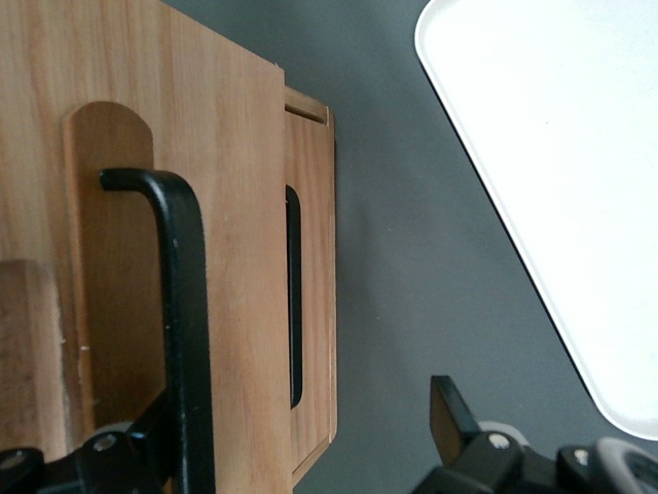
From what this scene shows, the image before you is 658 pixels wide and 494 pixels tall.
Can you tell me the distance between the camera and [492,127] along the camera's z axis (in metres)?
0.324

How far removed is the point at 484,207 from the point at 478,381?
0.155 metres

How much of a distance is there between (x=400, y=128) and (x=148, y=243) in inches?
10.69

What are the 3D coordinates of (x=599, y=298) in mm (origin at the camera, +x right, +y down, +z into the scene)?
(205, 40, 302)

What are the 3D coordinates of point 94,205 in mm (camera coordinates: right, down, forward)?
(-81, -14, 133)

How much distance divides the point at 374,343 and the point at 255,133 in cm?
26.0

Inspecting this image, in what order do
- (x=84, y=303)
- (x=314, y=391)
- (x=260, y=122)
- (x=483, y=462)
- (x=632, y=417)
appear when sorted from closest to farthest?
(x=483, y=462) → (x=84, y=303) → (x=260, y=122) → (x=632, y=417) → (x=314, y=391)

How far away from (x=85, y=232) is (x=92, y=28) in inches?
2.78

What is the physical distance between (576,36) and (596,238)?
0.152m

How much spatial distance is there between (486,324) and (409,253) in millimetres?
92

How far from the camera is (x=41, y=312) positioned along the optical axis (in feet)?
0.409

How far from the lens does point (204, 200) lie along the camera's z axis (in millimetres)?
179

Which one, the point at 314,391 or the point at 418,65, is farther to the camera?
the point at 314,391

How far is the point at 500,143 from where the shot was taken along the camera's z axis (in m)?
0.323

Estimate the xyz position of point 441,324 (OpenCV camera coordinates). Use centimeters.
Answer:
(9.9, 7.1, 36.4)

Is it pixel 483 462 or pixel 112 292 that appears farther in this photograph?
pixel 112 292

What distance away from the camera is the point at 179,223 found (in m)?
0.118

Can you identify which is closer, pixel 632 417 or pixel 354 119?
pixel 632 417

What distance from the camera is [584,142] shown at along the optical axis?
0.298 meters

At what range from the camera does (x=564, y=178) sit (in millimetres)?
306

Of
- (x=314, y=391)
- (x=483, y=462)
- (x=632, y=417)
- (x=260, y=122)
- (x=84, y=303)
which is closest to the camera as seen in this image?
(x=483, y=462)

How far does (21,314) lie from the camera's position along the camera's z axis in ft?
0.402

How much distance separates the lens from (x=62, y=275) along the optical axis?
12.7 cm
